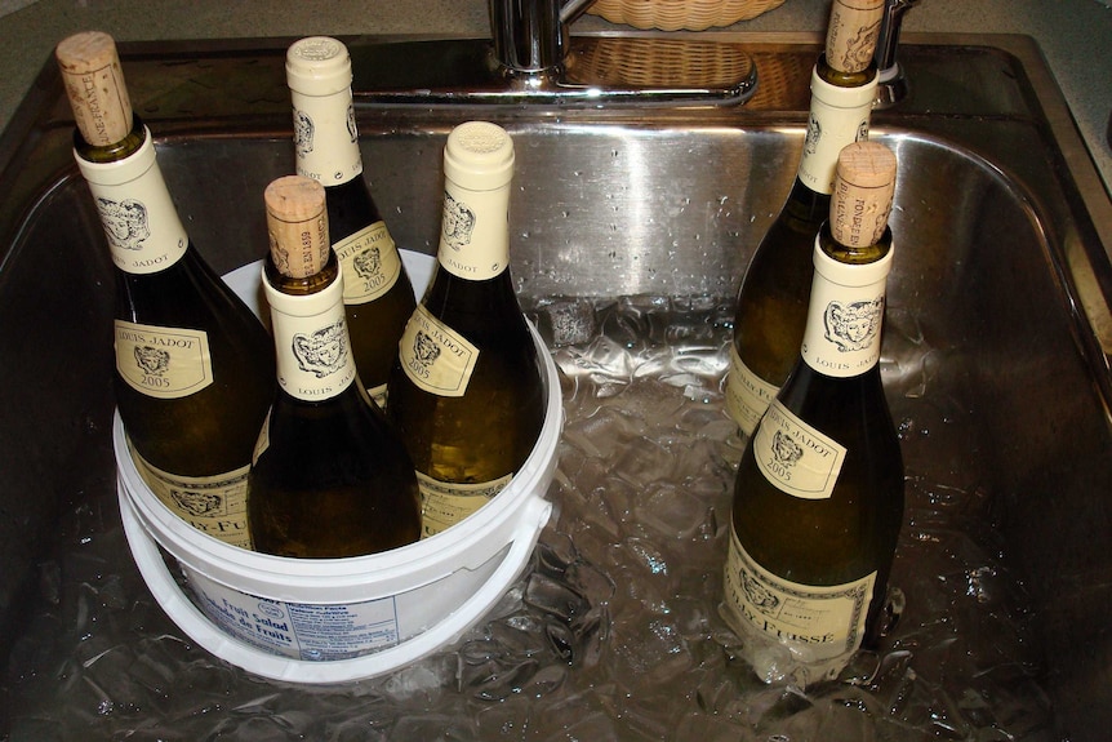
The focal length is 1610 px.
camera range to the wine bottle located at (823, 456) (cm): 74.0
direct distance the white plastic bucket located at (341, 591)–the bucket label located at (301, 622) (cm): 3.3
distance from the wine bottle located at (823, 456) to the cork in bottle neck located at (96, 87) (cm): 35.6
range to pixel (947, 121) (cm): 91.1
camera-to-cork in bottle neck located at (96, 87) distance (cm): 64.1
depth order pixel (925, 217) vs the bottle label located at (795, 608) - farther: pixel (925, 217)
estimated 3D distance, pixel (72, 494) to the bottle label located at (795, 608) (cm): 39.6
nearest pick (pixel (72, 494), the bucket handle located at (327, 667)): bucket handle located at (327, 667)
